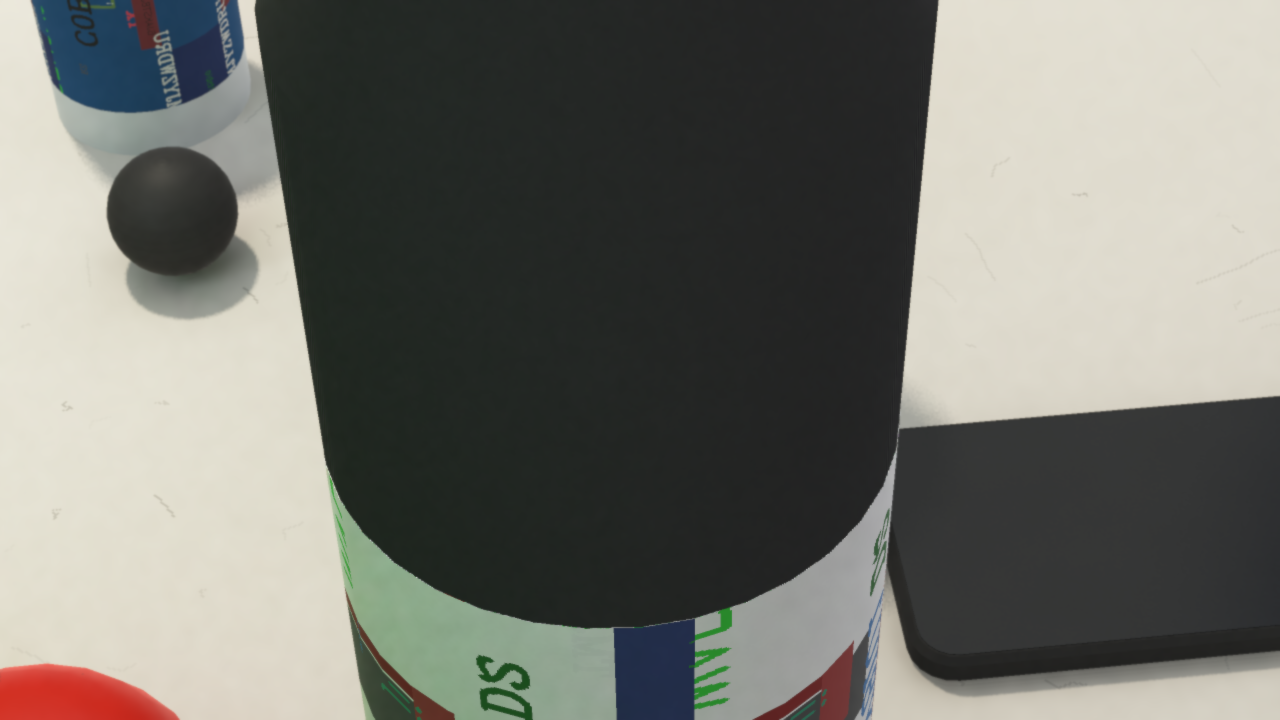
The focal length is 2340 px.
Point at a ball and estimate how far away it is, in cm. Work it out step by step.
Location: (172, 211)
Edge pixels: (107, 211), (237, 211)
Apparent span = 237 − 107 = 130 px
Physical span ≈ 3.2 cm
Depth = focal length × physical span ÷ apparent span = 2340 × 3.2 ÷ 130 = 57.6 cm
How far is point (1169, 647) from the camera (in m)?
0.51
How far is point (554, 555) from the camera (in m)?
0.32
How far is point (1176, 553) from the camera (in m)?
0.53
